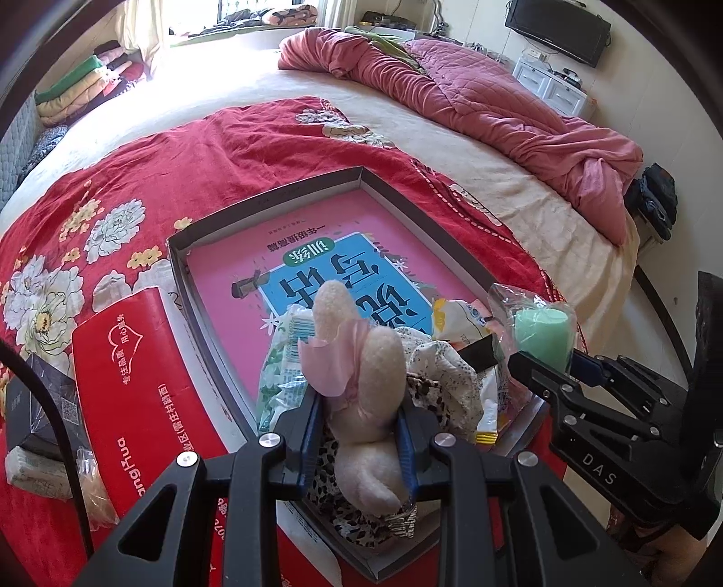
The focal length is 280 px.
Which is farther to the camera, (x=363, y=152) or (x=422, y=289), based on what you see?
(x=363, y=152)

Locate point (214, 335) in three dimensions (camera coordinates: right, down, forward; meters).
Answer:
(-0.110, 0.015, 0.192)

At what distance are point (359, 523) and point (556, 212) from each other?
544mm

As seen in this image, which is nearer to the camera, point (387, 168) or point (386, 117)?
point (387, 168)

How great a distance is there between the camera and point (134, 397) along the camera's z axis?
89 millimetres

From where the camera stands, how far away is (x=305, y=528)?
0.097 meters

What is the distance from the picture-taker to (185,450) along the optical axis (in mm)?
86

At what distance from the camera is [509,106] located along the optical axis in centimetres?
45.9

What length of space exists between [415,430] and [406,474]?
0.015 metres

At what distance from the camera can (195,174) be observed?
0.297 metres

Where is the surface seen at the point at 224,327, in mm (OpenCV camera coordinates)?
(-103, 9, 197)

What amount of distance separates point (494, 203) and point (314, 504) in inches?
16.25

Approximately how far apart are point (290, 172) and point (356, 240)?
0.146 meters

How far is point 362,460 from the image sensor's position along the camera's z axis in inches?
3.64

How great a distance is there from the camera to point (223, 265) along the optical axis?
221 millimetres

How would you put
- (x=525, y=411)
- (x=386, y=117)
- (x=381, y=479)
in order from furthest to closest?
1. (x=386, y=117)
2. (x=525, y=411)
3. (x=381, y=479)

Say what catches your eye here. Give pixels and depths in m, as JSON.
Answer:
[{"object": "glossy pink book cover", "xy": [326, 253], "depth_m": 0.247}, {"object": "shallow grey tray", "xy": [271, 199], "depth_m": 0.249}, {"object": "red floral blanket", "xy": [181, 149], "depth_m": 0.332}, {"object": "cream plush bunny", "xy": [366, 375], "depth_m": 0.091}, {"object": "red tissue pack", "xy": [131, 384], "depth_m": 0.091}]

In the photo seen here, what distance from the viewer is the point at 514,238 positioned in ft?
0.971
